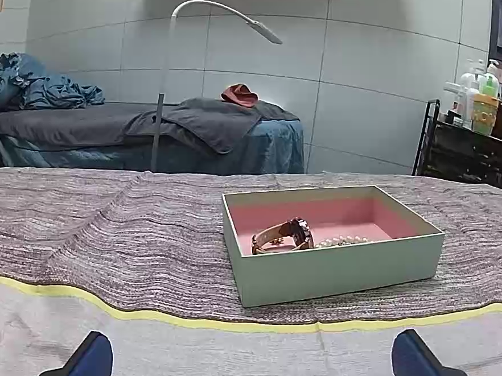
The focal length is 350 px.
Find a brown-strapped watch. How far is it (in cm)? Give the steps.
Location: (284, 232)
Edge pixels: (251, 238), (311, 232)
Apparent size = √((311 - 251)² + (238 - 232)²) = 60 px
Actual size ≈ 6.3 cm
Depth = focal length · actual size / apparent size = 350 · 6.3 / 60 = 36.8 cm
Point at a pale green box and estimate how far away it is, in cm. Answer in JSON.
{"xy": [341, 270], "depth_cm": 28.7}
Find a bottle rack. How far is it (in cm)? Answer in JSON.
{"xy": [479, 139], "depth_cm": 83.7}
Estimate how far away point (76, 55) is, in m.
1.880
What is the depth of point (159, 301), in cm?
27.4
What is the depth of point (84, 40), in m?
1.820
